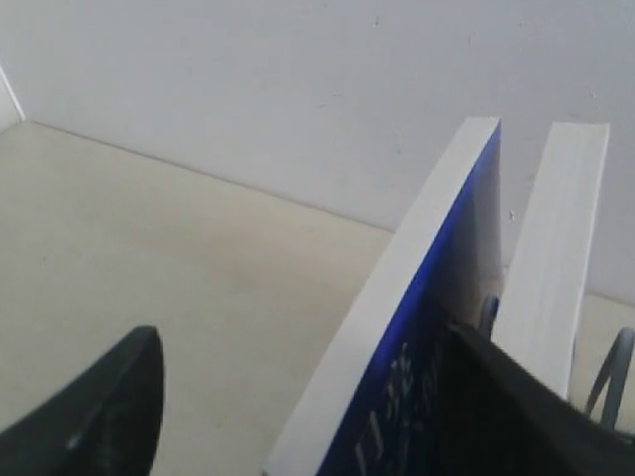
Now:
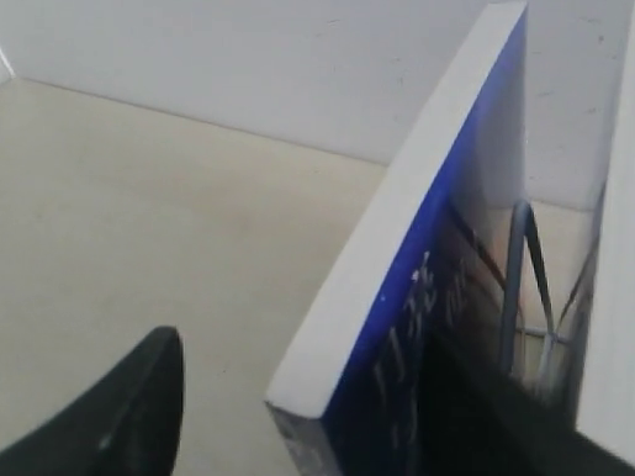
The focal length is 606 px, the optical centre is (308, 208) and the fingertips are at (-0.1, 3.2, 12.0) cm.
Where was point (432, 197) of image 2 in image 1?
[411, 293]
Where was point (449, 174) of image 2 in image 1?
[427, 271]
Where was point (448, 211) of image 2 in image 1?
[425, 303]
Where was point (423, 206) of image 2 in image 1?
[403, 301]
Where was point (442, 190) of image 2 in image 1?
[420, 286]
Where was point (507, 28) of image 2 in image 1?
[482, 141]
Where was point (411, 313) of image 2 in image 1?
[389, 398]
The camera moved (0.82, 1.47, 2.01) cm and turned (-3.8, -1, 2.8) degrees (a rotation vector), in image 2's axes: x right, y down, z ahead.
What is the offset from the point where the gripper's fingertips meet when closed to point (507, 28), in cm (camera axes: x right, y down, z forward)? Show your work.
In image 1: (482, 141)
Lens distortion: small
With the camera's turn undone = (482, 141) rotated by (3.8, 1, -2.8) degrees = (491, 91)
Shift in y = 91 - 28 = 63 px
Pixels from centre = 91 - 208 = -117 px
Depth = (focal length * move down - pixels from centre * move ahead) / shift = (606 * 1.47 - (-117) * 2.01) / 63 = (890.82 - (-235.17)) / 63 = 1125.99 / 63 = 17.9 cm
Right of the camera = (x - centre x) * depth / focal length = (507 - 308) * 17.9 / 606 = 5.9 cm
Down from the camera = (y - centre y) * depth / focal length = (28 - 208) * 17.9 / 606 = -5.3 cm
From the fingertips = (right, down, depth) - fingertips = (5.9, -5.3, 17.9) - (-0.1, 3.2, 12.0) = (6.0, -8.5, 5.9) cm
If I closed now, would that point be between the fingertips? no
